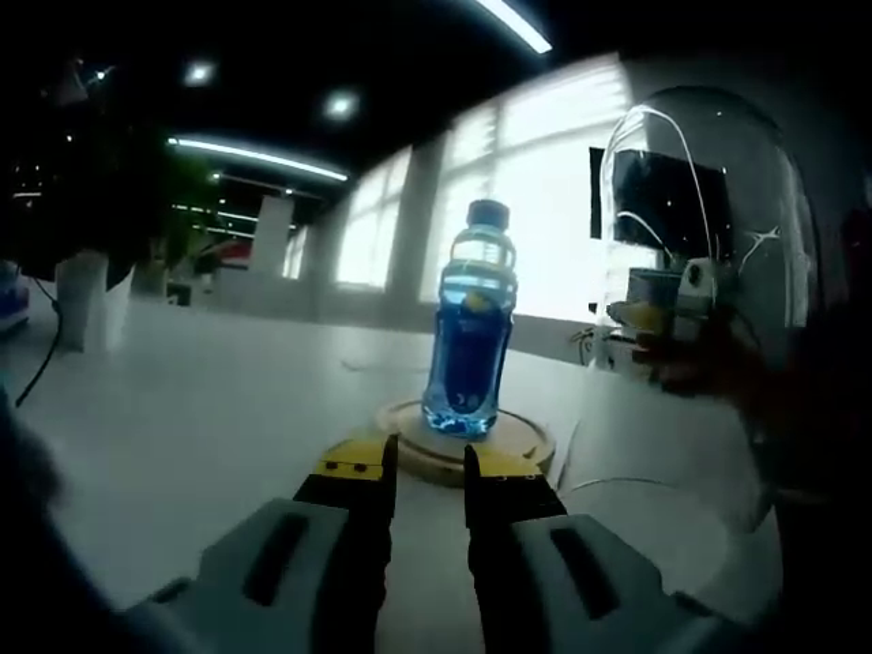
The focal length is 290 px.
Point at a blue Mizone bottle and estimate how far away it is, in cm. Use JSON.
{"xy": [480, 282], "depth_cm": 22.5}
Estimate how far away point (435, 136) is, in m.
2.663
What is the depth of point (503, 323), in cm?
23.4
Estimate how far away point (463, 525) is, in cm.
13.9
